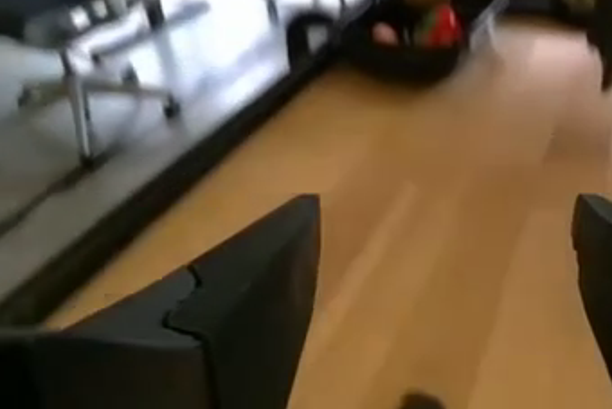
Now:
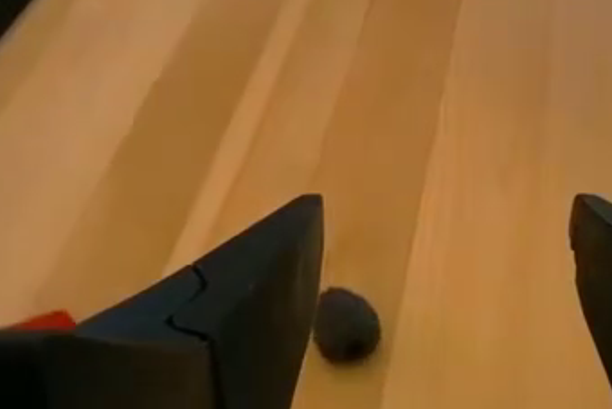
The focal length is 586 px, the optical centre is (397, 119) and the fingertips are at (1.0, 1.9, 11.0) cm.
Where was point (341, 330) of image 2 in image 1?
out of view
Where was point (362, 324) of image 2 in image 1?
out of view
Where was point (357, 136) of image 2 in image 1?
[442, 294]
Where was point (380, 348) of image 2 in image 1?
out of view
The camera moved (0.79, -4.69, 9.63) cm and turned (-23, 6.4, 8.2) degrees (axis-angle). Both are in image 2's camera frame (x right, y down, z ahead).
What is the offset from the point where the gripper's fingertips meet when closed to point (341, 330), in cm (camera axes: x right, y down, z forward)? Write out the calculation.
Match in image 1: out of view, so can't triangulate
Depth ≈ 19.1 cm
Right of the camera = (x - centre x) * depth / focal length = (341 - 397) * 19.1 / 586 = -1.8 cm
Down from the camera = (y - centre y) * depth / focal length = (330 - 119) * 19.1 / 586 = 6.9 cm
Offset = (right, down, depth) - fingertips = (-1.8, 6.9, 19.1) - (1.0, 1.9, 11.0) = (-2.8, 5.0, 8.1) cm
Between the fingers? no
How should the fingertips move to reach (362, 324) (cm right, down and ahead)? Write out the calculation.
Match in image 1: out of view, so can't triangulate
Depth ≈ 19.2 cm
Right of the camera = (x - centre x) * depth / focal length = (362 - 397) * 19.2 / 586 = -1.1 cm
Down from the camera = (y - centre y) * depth / focal length = (324 - 119) * 19.2 / 586 = 6.7 cm
Offset = (right, down, depth) - fingertips = (-1.1, 6.7, 19.2) - (1.0, 1.9, 11.0) = (-2.1, 4.8, 8.2) cm
Between the fingers? no
